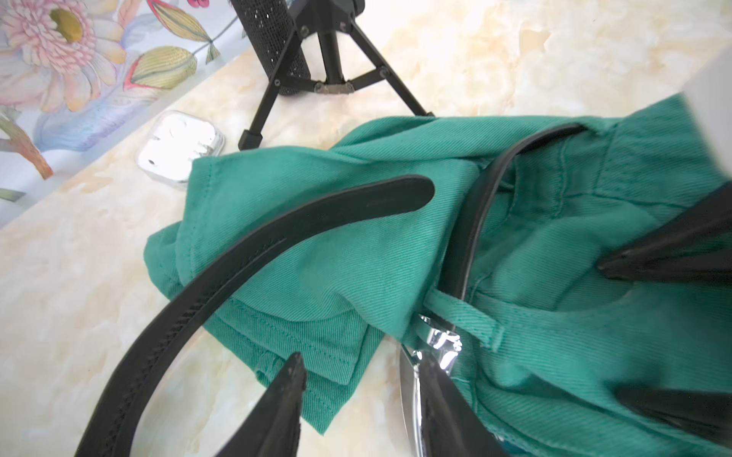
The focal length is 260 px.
(1) A horizontal line sweeps up the photo from the bottom edge. Which of the small tripod at 324,18 or the black belt at 397,195 does it touch first?
Solution: the black belt
(2) In a top-to-bottom list of what's in the photo, would the black belt at 397,195 be placed after the small tripod at 324,18?
Solution: yes
